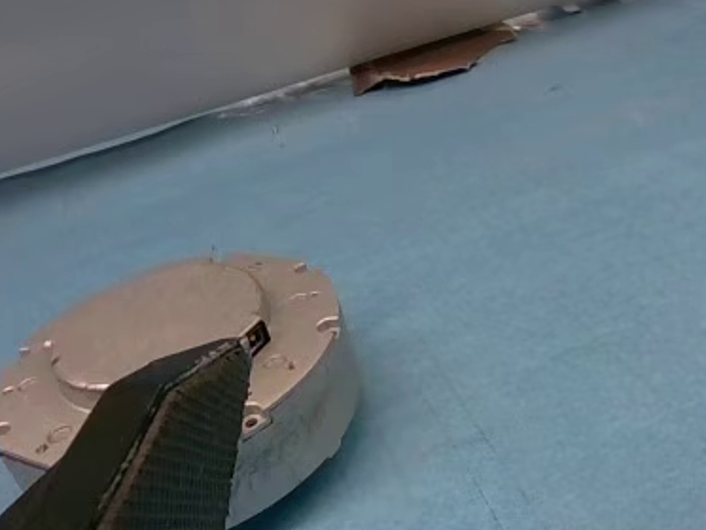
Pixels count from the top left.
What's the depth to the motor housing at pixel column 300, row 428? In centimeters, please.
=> 18.8 centimeters
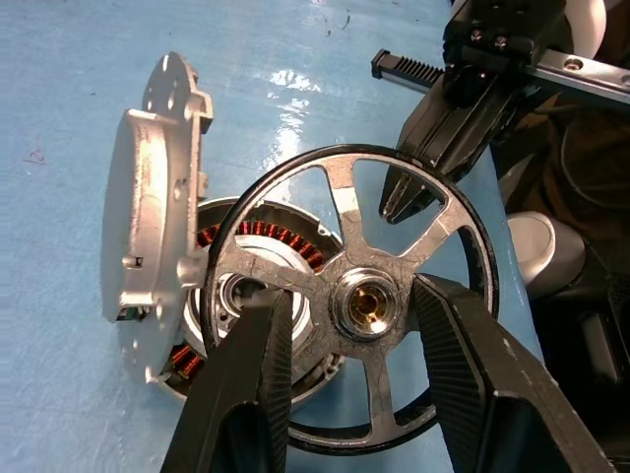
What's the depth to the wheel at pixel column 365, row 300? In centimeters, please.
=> 9.7 centimeters
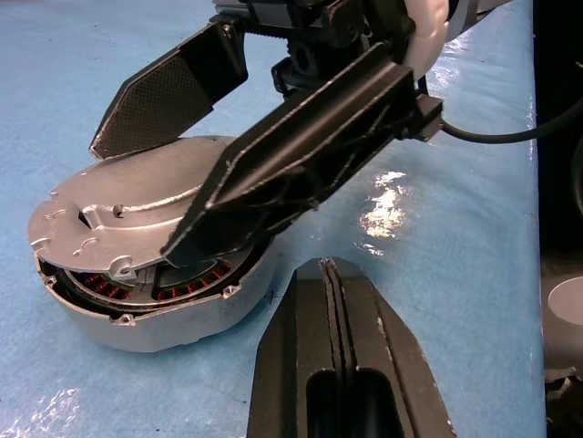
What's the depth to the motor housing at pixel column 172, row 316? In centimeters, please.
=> 11.9 centimeters
